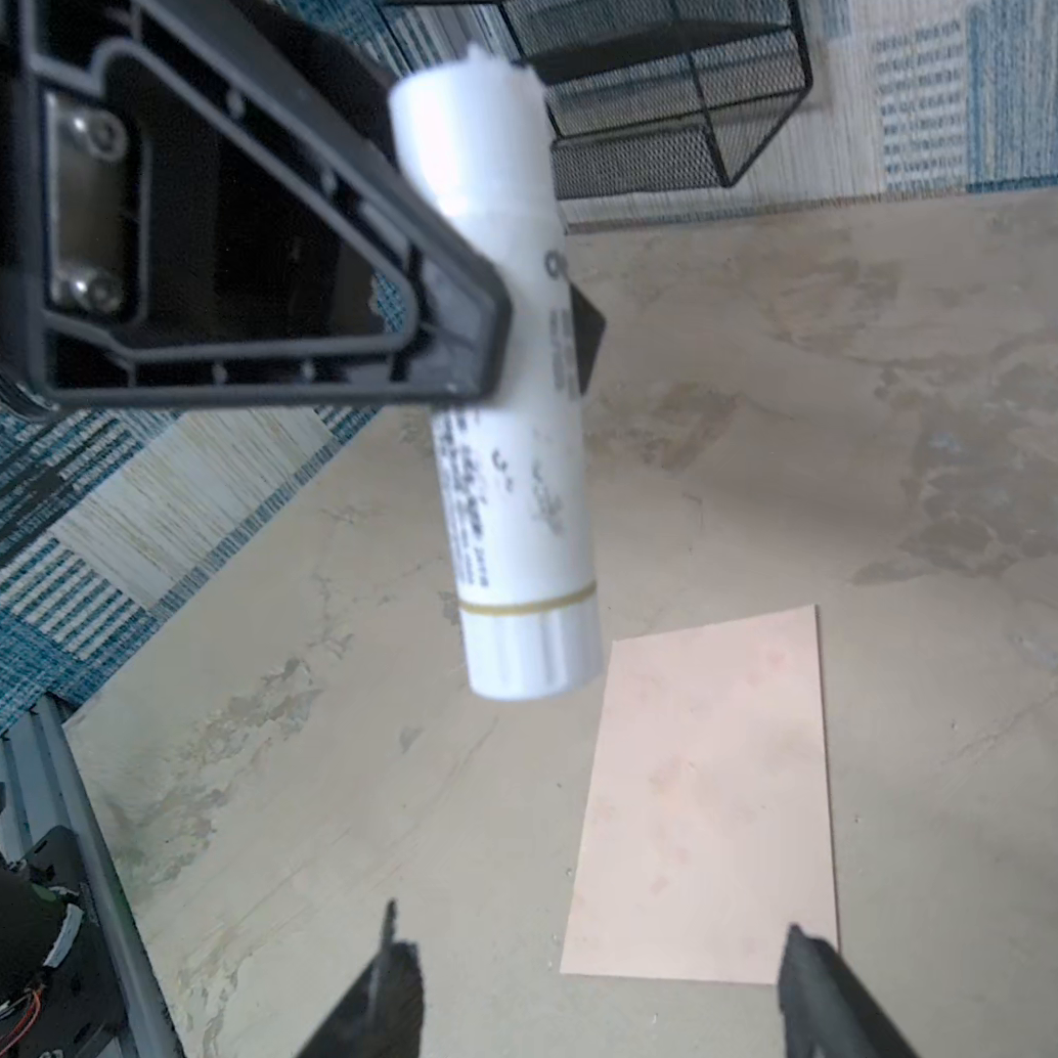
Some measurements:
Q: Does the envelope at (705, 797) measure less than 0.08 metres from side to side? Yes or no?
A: No
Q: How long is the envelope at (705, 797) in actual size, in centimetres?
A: About 15.8 centimetres
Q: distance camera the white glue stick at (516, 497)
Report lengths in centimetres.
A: About 10.9 centimetres
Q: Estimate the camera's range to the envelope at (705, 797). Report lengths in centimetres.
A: About 30.7 centimetres
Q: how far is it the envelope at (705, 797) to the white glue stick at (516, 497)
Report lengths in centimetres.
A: About 22.9 centimetres
